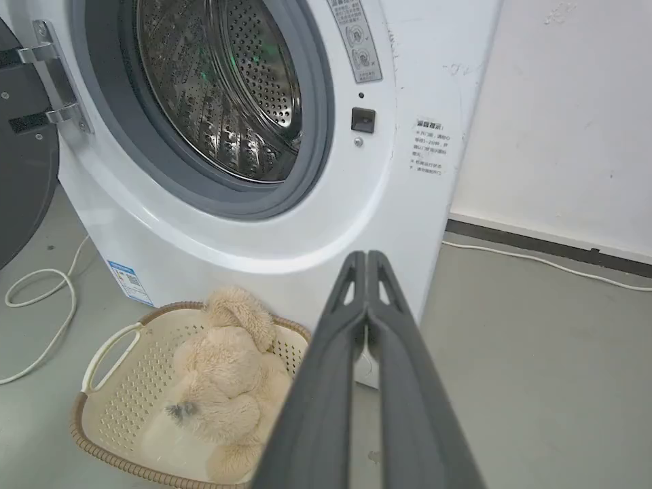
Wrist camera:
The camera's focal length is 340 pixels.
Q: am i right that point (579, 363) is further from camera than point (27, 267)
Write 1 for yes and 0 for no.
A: 0
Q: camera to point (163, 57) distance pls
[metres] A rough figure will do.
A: 0.49 metres
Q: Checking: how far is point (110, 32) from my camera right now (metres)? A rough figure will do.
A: 0.42 metres
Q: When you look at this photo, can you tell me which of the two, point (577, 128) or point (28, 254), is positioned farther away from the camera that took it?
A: point (28, 254)
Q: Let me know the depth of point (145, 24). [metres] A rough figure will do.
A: 0.45 metres
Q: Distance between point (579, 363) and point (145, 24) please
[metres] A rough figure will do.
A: 0.93 metres
